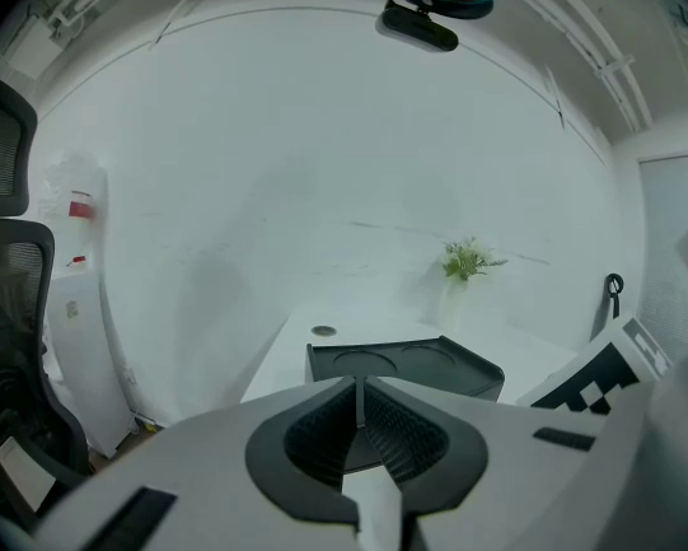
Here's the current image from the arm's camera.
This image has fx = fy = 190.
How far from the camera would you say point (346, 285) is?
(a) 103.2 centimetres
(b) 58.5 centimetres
(b) 58.5 centimetres
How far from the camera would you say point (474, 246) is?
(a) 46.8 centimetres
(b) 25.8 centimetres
(a) 46.8 centimetres
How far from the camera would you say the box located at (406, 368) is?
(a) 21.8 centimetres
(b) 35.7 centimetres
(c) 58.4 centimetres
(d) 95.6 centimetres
(a) 21.8 centimetres
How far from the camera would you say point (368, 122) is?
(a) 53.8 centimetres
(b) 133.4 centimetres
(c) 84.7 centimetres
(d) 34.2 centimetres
(a) 53.8 centimetres
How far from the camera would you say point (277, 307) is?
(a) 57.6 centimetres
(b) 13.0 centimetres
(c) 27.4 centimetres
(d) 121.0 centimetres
(a) 57.6 centimetres
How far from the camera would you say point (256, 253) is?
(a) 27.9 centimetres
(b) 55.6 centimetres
(b) 55.6 centimetres
